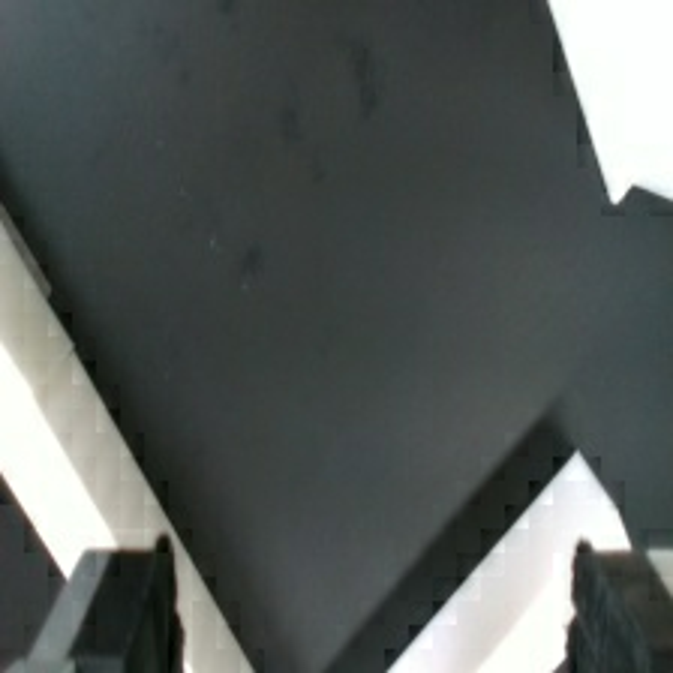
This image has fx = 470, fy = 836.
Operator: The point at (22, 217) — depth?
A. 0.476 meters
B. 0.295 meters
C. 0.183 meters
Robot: C
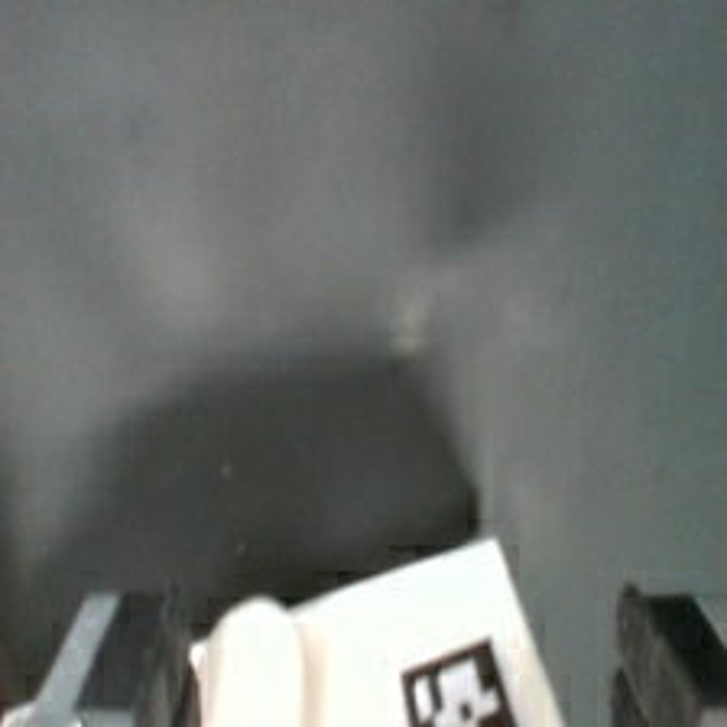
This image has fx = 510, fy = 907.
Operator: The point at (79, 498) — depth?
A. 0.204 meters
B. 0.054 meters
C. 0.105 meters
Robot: C
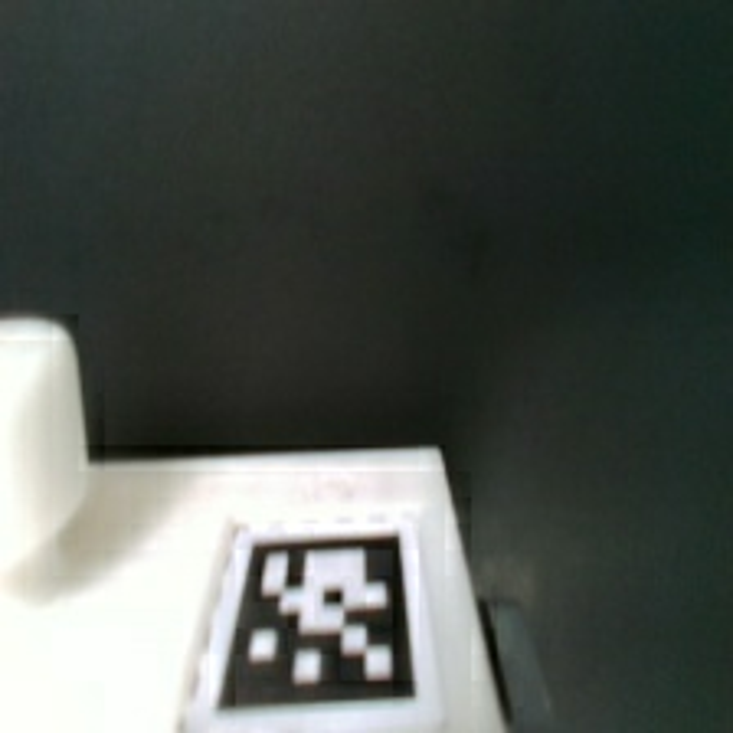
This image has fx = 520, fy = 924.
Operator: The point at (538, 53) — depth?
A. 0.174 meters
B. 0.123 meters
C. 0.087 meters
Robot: C
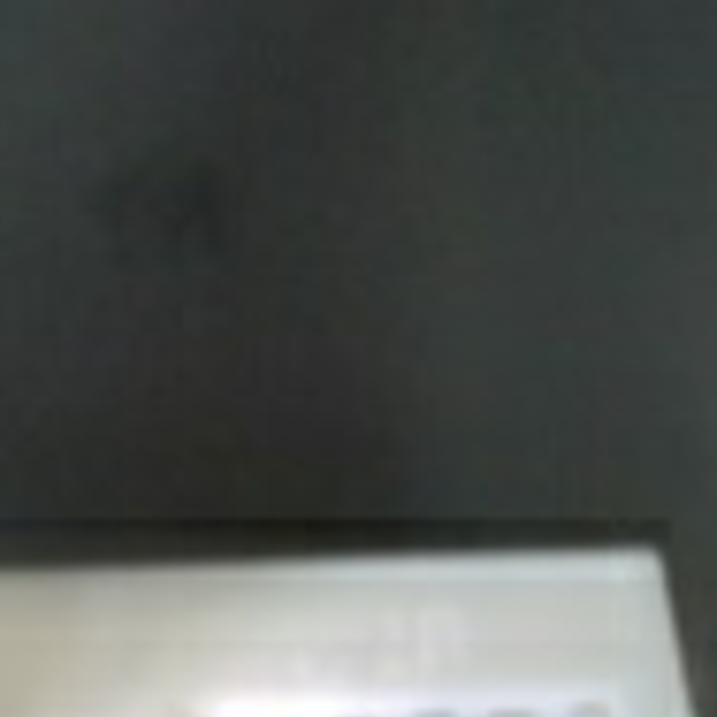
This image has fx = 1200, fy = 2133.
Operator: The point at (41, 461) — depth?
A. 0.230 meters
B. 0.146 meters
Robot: B
